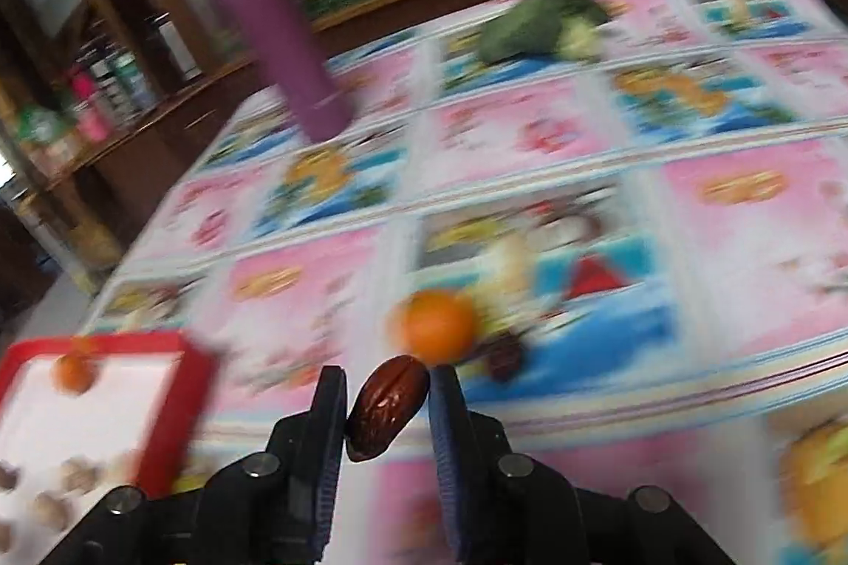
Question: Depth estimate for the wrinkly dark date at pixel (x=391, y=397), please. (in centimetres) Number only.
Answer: 11.4

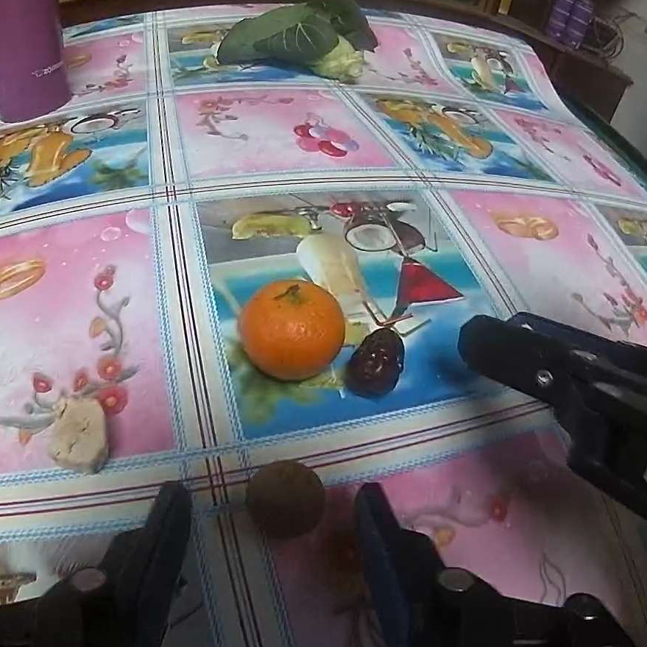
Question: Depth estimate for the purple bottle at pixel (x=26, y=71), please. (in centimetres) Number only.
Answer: 24.2

